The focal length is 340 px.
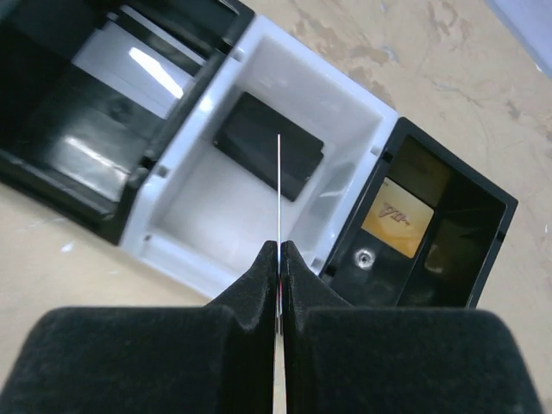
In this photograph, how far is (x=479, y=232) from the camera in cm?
27.2

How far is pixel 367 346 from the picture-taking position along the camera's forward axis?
0.105 ft

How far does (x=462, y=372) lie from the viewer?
0.100 feet

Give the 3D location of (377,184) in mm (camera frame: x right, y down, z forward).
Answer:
(65, -19, 232)

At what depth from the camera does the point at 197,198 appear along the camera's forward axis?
0.28 meters

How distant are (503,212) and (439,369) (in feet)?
0.91

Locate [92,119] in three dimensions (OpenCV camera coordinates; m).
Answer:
(-0.147, -0.071, 0.260)

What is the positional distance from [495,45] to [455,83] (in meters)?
0.07

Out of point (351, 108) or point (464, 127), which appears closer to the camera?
point (351, 108)

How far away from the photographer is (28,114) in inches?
9.64

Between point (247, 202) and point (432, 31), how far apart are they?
10.53 inches

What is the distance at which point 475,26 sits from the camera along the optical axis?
0.36m

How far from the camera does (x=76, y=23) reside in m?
0.24

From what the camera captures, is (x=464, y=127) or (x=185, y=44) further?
(x=464, y=127)

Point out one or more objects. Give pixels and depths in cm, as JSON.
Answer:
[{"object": "black card", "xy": [259, 138], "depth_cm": 28.9}, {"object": "thin card", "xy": [279, 185], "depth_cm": 28.9}, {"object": "gold card", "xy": [397, 218], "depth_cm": 31.8}, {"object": "pale card", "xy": [142, 65], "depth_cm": 27.1}, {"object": "tray", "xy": [345, 95], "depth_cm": 23.8}]

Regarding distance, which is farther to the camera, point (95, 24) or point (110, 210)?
point (95, 24)

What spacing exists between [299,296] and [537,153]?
41.1cm

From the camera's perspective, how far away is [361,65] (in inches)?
12.87
